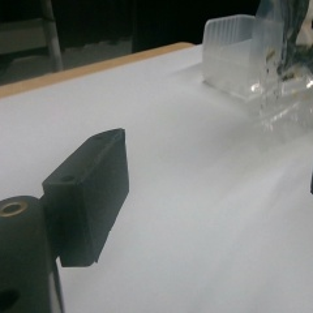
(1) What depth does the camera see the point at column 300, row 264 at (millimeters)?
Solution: approximately 202 millimeters
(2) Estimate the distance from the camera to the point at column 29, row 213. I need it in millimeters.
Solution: approximately 72 millimeters
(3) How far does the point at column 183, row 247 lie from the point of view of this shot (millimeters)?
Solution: approximately 214 millimeters
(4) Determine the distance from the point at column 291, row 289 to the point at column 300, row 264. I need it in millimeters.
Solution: approximately 24 millimeters
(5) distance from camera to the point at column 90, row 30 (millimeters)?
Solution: approximately 2308 millimeters
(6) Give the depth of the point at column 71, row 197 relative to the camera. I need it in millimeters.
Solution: approximately 74 millimeters
